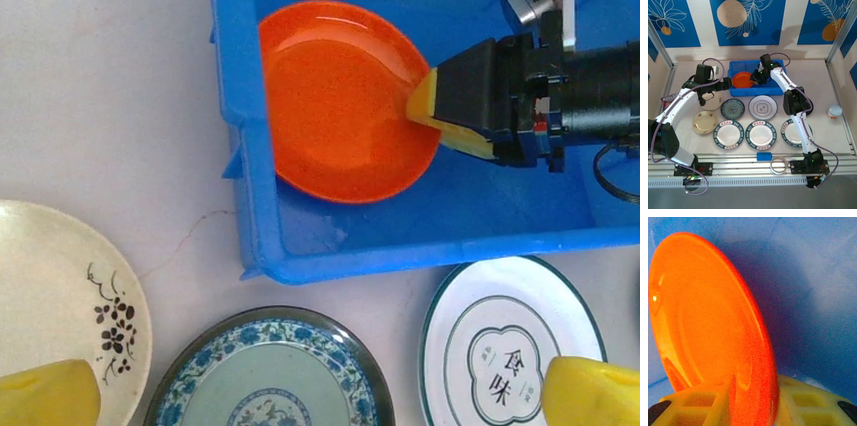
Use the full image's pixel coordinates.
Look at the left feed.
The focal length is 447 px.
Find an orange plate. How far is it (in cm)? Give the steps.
Position in the image: (340, 98)
Opposite edges: (338, 1), (363, 202)
Size in the image = sqrt((363 - 338)^2 + (202 - 1)^2) = 203 px
Real size ≈ 14.6 cm
Depth = focal length * real size / size in the image = 447 * 14.6 / 203 = 32.1 cm
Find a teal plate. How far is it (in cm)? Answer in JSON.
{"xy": [266, 421], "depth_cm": 26.4}
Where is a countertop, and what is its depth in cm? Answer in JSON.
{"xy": [85, 81], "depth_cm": 27.4}
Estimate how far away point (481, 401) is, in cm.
32.1
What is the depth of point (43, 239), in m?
0.238
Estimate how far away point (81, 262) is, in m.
0.243
